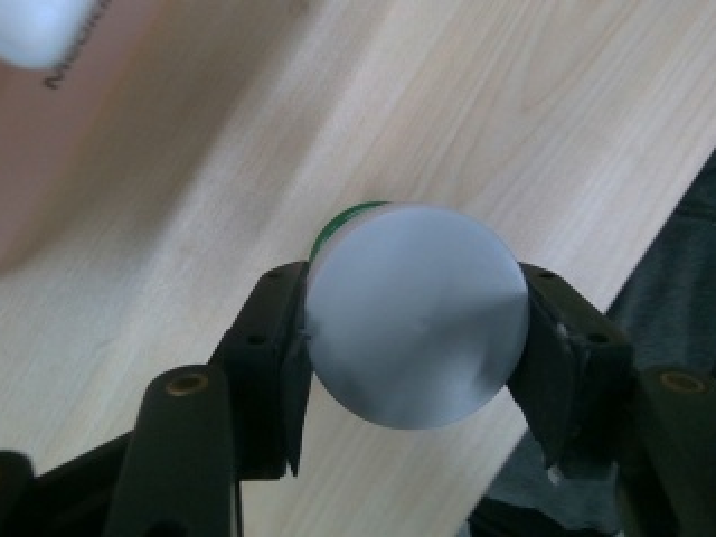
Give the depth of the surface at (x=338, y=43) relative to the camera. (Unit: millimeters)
157 mm.
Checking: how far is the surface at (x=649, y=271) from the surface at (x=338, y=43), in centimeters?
20.7 cm.
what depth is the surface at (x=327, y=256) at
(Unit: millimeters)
84 mm.
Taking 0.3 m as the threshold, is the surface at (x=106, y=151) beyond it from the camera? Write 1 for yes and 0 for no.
0
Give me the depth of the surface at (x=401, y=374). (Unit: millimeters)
85 mm.
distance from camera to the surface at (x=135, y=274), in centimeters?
15.8 cm.
